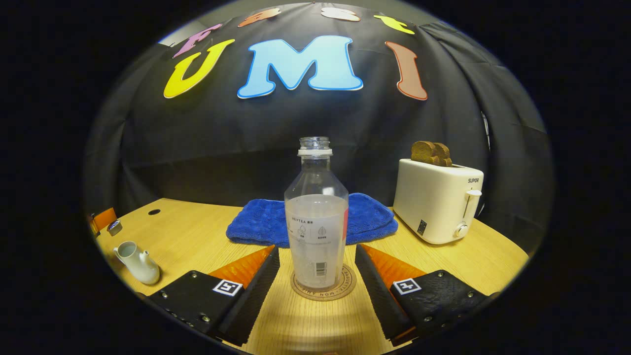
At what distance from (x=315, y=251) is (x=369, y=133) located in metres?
0.378

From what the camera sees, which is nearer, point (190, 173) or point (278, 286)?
point (278, 286)

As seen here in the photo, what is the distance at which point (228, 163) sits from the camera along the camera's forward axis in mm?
406

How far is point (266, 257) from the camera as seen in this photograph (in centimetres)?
11.8

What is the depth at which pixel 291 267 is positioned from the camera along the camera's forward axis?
8.26 inches

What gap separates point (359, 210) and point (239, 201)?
14.08 inches

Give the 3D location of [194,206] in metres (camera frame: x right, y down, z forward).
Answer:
(-0.438, 0.100, 0.425)

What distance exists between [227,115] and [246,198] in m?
0.293

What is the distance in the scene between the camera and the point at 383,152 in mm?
410

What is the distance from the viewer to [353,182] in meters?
0.432

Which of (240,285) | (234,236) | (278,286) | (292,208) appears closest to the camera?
(240,285)

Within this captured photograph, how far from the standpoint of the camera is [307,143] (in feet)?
0.429

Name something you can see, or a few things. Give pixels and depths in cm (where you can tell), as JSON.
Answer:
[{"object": "lidless teapot", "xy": [137, 257]}, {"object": "coaster", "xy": [345, 290], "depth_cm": 15.7}, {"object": "water bottle", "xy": [316, 231]}]

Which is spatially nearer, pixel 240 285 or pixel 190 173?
pixel 240 285

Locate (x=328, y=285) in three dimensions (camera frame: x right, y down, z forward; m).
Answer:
(0.015, 0.143, 0.149)

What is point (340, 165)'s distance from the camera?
0.418 m

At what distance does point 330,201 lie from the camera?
123 millimetres

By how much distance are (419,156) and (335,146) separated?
0.216 m
